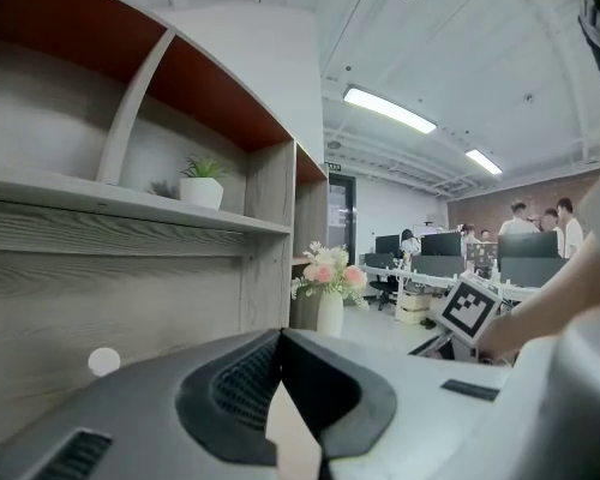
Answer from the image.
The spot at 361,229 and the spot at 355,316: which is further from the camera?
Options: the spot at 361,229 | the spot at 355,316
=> the spot at 361,229
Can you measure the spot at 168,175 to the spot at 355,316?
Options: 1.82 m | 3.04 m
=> 3.04 m
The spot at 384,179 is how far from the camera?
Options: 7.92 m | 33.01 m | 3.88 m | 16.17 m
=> 3.88 m
